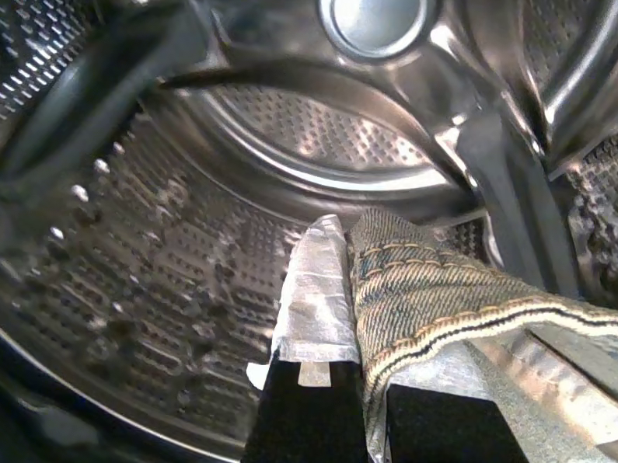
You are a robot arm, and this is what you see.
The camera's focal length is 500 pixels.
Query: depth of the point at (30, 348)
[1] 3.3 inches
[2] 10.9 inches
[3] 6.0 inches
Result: 2
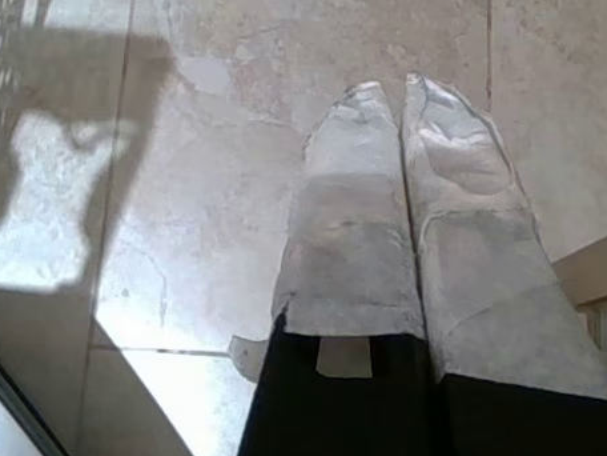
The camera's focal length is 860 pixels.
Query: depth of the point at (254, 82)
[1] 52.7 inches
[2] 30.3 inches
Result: 2
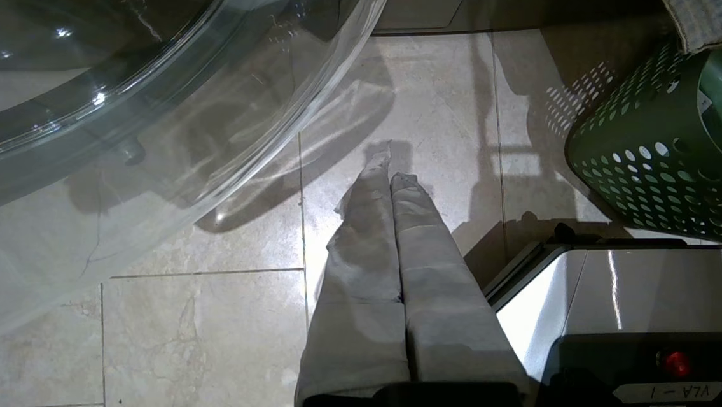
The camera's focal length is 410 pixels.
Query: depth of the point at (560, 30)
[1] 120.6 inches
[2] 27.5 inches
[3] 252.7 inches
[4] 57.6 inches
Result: 2
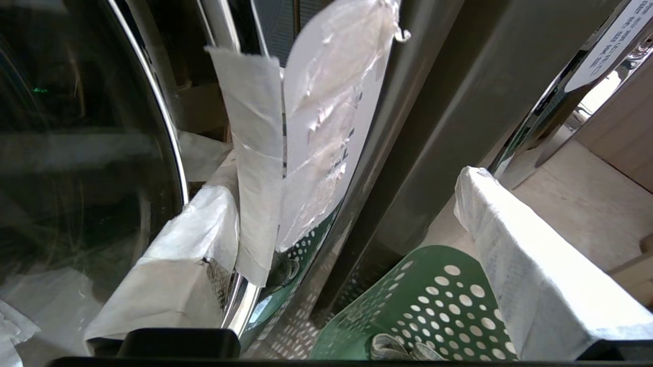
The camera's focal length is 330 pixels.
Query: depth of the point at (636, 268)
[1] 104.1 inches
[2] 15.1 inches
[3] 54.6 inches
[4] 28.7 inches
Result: 4
